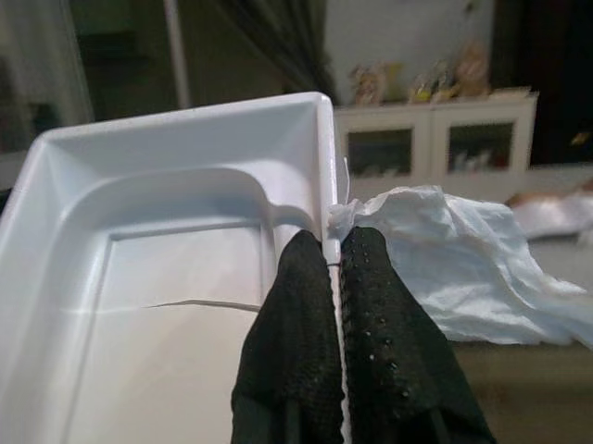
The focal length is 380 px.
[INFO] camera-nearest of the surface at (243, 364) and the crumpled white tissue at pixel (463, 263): The surface at (243, 364)
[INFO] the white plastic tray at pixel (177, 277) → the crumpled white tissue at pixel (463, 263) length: 87 mm
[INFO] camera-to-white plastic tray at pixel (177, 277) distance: 123 mm
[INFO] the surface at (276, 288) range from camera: 74 mm
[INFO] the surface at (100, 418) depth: 107 mm
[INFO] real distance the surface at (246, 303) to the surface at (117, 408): 46 mm
